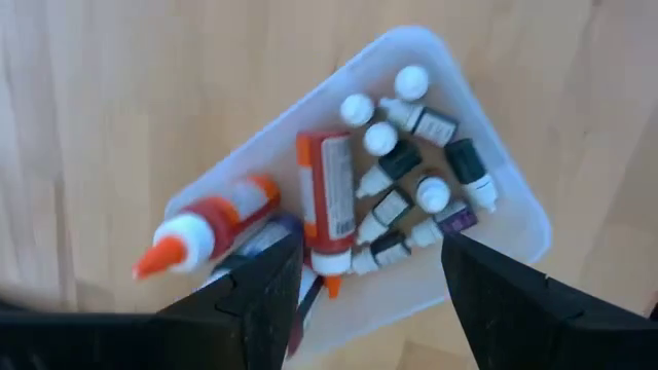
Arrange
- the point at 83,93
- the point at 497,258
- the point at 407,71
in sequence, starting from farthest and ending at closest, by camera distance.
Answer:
the point at 83,93
the point at 407,71
the point at 497,258

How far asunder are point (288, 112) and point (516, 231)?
0.572 ft

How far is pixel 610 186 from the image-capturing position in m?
0.200

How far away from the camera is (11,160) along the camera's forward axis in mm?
312

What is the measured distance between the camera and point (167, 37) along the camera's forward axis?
241 mm

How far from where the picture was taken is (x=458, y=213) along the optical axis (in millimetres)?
215

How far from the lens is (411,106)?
19.9 cm

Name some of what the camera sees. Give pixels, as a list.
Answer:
- clear tray (519, 222)

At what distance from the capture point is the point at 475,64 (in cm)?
19.9

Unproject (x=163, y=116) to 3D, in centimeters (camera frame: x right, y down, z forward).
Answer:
(-13.1, -5.6, 26.0)

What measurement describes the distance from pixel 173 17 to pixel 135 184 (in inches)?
5.51

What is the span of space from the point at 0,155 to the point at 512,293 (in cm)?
43.2

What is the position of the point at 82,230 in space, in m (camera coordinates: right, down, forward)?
(-0.238, 0.041, 0.315)

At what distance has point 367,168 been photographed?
22.9cm

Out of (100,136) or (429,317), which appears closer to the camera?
(429,317)

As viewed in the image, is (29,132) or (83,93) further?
(29,132)

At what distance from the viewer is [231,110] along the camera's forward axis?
24.4 cm

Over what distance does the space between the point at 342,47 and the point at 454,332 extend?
0.221 m
